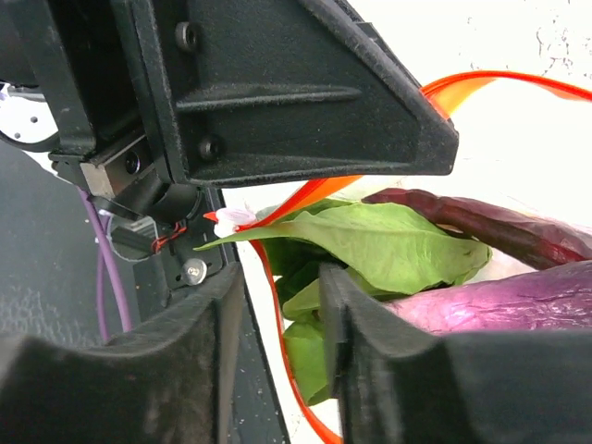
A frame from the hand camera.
The camera sees the spot at 448,55 at a depth of 39 centimeters.
The spot at 379,104 is at a depth of 10 centimeters.
A straight line from the spot at 548,169 to the spot at 324,164 would be 31 centimeters long.
From the viewpoint of this photo, the spot at 548,169 is 33 centimeters away.
The camera depth at the spot at 324,164 is 11 centimeters.
